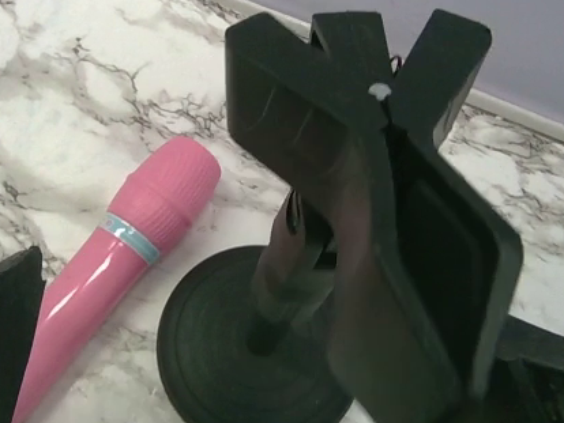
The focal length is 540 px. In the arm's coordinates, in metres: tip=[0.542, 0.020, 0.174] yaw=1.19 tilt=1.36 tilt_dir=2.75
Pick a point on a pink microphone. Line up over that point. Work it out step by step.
Pink microphone: at (164, 195)
Where the gripper would land: (198, 357)
Error right in the picture ≈ -0.019 m
Error up in the picture ≈ 0.079 m
Picture right, in the arm's axes = (cos(yaw), sin(yaw)) = (cos(1.19), sin(1.19)) = (0.372, 0.928)
Picture up, in the arm's axes = (-sin(yaw), cos(yaw)) = (-0.928, 0.372)
Move = error right × picture right + error up × picture up = -0.019 × (0.372, 0.928) + 0.079 × (-0.928, 0.372) = (-0.080, 0.012) m
Goal = tip + move = (0.542, 0.020) + (-0.080, 0.012) = (0.462, 0.032) m
Length of the move = √((-0.080)² + 0.012²) = 0.081 m
Lined up to begin with (within 0.02 m)? 0.081 ≥ 0.02, so no
